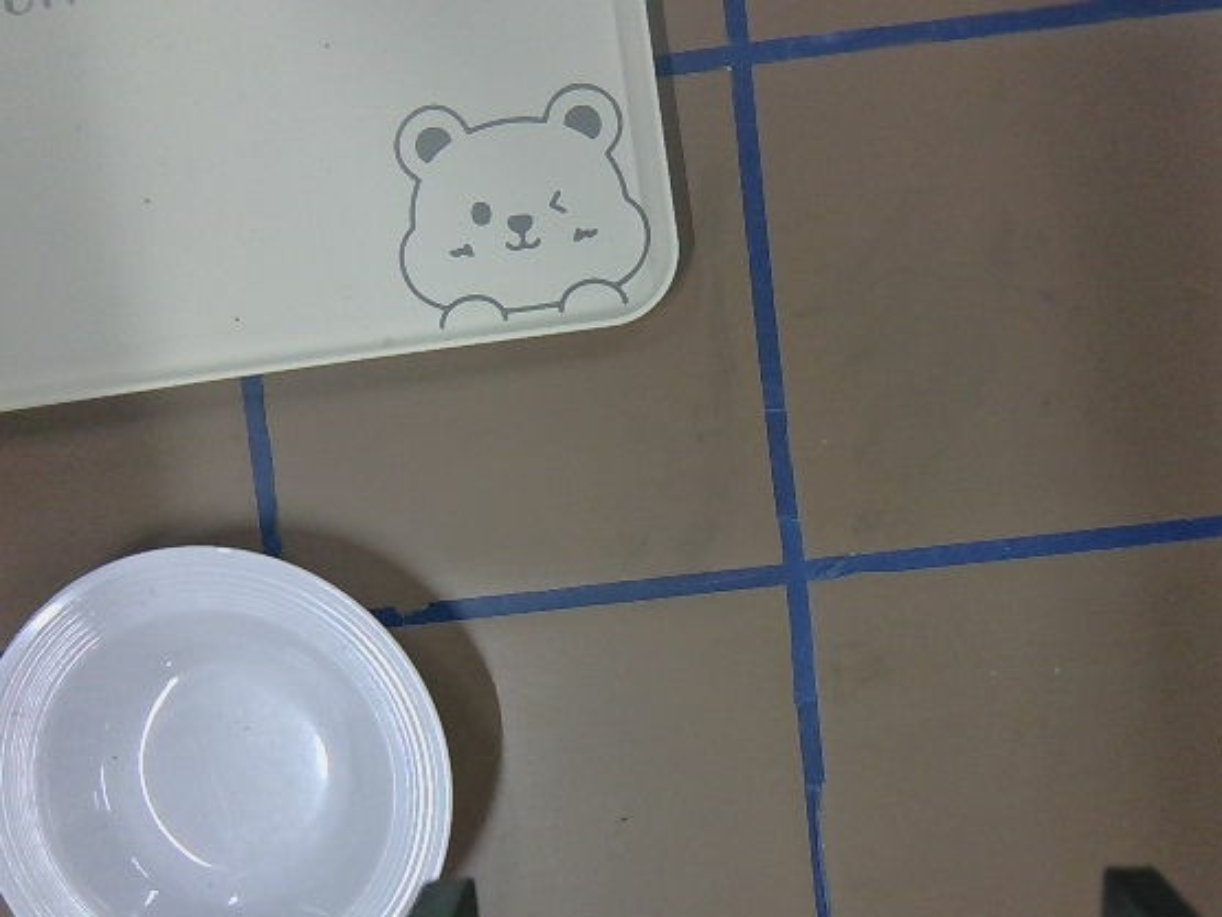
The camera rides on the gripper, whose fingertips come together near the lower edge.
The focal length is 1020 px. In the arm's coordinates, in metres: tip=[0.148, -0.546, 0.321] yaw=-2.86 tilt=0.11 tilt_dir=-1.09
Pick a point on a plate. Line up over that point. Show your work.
Plate: at (227, 759)
Going straight down, the gripper lands at: (751, 648)
Offset right in the picture ≈ -0.252 m
Offset up in the picture ≈ -0.049 m
Picture right, in the arm's axes = (cos(yaw), sin(yaw)) = (cos(-2.86), sin(-2.86)) = (-0.961, -0.278)
Picture up, in the arm's axes = (-sin(yaw), cos(yaw)) = (0.278, -0.961)
Move = offset right · picture right + offset up · picture up = -0.252 · (-0.961, -0.278) + (-0.049) · (0.278, -0.961) = (0.229, 0.117) m
Goal = tip + move = (0.148, -0.546) + (0.229, 0.117) = (0.377, -0.429) m
Length of the move = √(0.229² + 0.117²) = 0.257 m
Lined up to begin with (within 0.02 m)? 0.257 ≥ 0.02, so no
